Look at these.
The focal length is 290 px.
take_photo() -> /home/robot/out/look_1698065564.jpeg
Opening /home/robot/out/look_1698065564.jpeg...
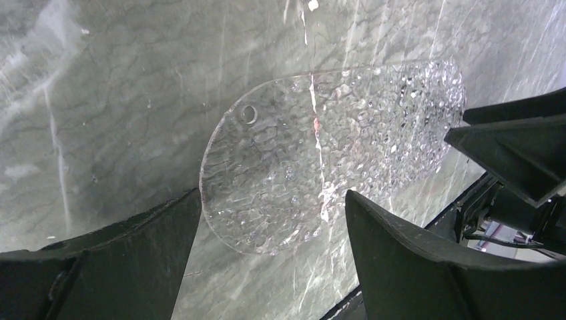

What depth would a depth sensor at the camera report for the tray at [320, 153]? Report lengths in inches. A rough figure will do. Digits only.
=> 8
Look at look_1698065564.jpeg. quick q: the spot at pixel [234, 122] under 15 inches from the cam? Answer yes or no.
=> yes
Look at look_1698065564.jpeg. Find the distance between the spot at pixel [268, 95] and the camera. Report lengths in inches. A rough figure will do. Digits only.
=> 6
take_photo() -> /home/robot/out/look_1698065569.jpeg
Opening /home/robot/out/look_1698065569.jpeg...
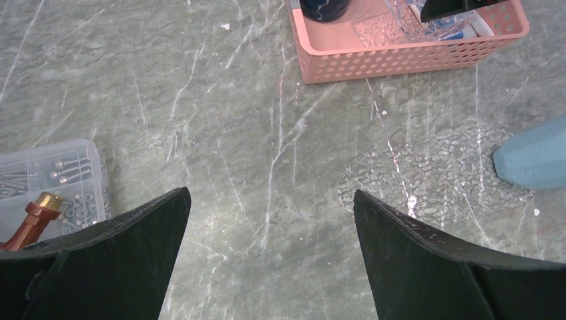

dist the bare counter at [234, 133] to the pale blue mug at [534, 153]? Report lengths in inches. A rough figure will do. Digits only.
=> 14
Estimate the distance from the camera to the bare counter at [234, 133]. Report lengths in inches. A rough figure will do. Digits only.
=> 15
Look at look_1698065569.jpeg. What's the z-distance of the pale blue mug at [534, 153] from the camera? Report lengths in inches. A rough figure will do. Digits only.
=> 13
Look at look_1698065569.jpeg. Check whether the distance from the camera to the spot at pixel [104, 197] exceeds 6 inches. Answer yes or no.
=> yes
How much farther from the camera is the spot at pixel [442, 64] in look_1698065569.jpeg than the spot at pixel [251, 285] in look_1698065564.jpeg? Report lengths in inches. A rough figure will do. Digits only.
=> 8
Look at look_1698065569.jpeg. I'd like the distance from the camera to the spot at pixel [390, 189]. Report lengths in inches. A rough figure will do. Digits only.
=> 15
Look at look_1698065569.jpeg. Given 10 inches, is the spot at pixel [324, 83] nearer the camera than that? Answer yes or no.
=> no
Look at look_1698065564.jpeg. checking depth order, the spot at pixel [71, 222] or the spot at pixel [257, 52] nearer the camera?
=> spot at pixel [71, 222]
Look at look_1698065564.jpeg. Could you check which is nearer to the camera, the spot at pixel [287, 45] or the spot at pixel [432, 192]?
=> spot at pixel [287, 45]
